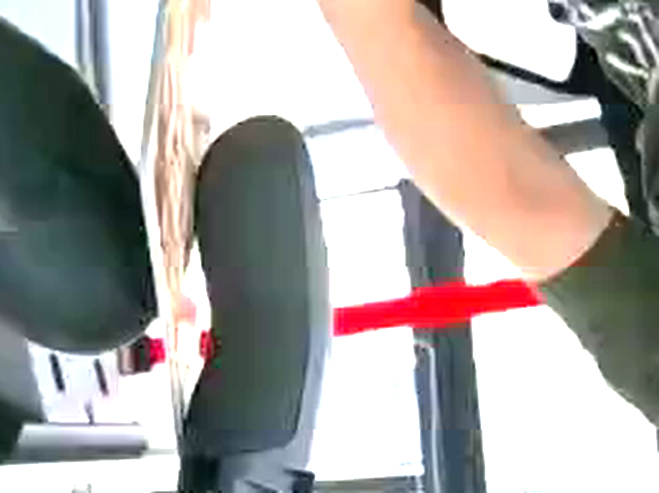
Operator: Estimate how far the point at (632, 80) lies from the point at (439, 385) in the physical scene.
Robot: 2.31 m.
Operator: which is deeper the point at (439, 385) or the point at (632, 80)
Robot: The point at (439, 385).
